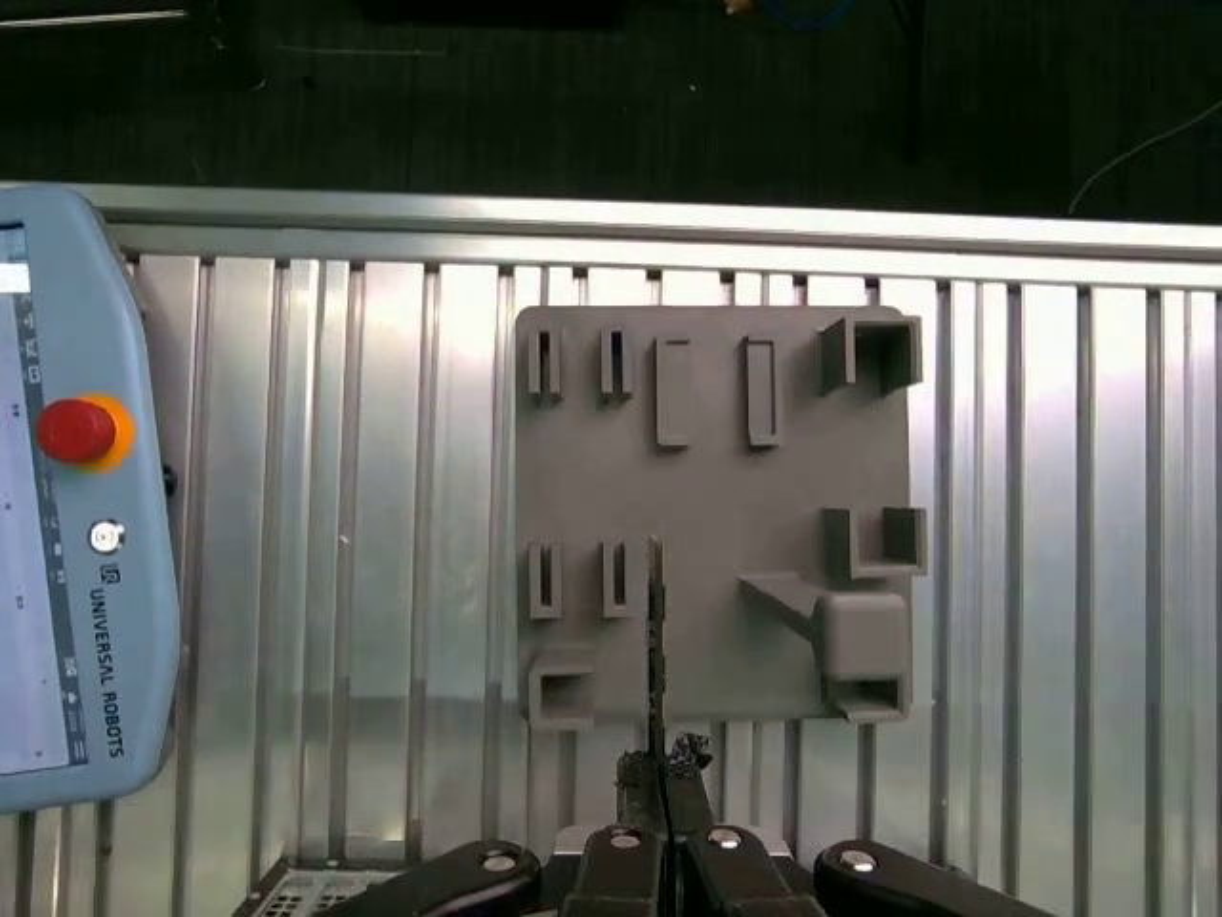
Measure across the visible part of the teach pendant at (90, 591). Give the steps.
Physical size ≈ 28.4 cm
Endpoints: (90, 205), (90, 801)
Size in the image = 801 - 205 = 596 px
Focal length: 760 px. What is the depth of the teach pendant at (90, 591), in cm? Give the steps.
Depth = focal length · physical size / size in the image = 760 · 28.4 / 596 = 36.2 cm
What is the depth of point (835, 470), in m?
0.397
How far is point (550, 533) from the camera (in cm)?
39.2
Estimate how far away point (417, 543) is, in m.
0.396
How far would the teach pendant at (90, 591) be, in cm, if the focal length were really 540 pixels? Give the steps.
Depth = focal length · physical size / size in the image = 540 · 28.4 / 596 = 25.7 cm
